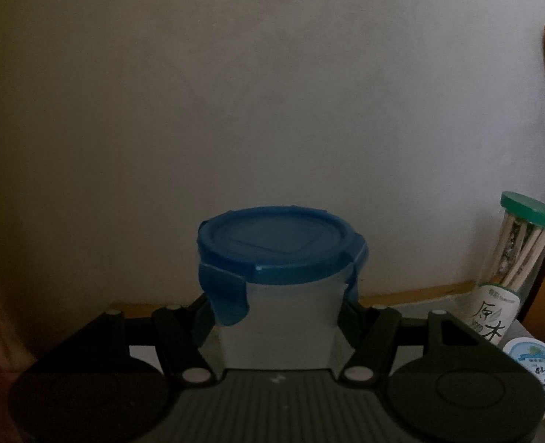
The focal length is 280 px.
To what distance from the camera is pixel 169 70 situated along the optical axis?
0.247 meters

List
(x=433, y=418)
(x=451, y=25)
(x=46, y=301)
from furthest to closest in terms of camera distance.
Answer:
(x=46, y=301)
(x=451, y=25)
(x=433, y=418)

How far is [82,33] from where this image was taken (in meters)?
0.207

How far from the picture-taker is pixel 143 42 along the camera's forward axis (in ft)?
0.750

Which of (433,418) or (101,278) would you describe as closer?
(433,418)

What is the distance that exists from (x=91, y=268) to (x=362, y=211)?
0.368 metres

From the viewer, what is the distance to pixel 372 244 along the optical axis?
0.348m

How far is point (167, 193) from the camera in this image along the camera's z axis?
0.975ft

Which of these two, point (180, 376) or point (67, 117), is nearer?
point (180, 376)

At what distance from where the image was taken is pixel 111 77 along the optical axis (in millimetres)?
238

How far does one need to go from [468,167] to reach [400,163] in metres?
0.123

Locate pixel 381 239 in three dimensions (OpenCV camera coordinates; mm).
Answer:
(144, 24, 347)

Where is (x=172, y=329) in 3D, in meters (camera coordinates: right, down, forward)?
(-0.033, 0.035, 0.082)

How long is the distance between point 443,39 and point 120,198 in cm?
45.3

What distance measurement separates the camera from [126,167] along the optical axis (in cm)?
27.9

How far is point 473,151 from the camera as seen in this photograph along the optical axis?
0.309 m

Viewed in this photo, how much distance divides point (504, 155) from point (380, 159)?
239mm

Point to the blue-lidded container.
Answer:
(281, 275)
